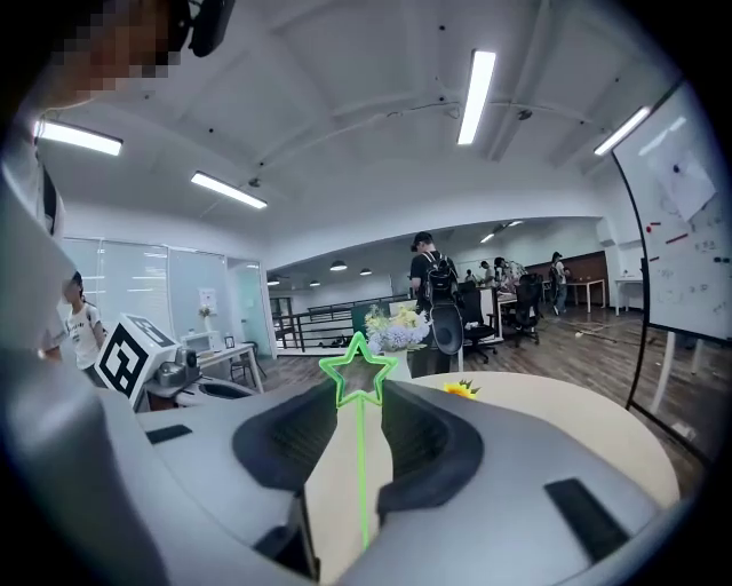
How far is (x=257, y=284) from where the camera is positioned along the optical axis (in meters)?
3.535

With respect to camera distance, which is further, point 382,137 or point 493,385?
point 382,137

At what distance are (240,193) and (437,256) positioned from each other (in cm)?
268.3

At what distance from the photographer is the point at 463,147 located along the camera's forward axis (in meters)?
2.194

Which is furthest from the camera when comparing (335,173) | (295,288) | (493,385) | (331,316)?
(295,288)

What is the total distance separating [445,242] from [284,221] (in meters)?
3.980

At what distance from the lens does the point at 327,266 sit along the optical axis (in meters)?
4.587

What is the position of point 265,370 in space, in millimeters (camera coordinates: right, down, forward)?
(-1899, 1444, 2973)

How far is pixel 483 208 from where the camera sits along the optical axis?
2.430m

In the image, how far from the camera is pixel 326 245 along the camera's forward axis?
317.0 cm

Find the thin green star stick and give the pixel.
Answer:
[363,480]

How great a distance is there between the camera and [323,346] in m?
3.866

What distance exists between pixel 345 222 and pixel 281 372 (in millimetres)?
3009

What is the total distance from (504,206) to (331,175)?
126.95 inches

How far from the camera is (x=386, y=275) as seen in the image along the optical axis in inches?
169.01

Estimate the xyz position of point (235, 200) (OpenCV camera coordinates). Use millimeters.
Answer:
(-2443, -1828, 2603)

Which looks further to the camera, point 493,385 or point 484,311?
point 484,311

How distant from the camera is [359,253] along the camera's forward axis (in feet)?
14.249
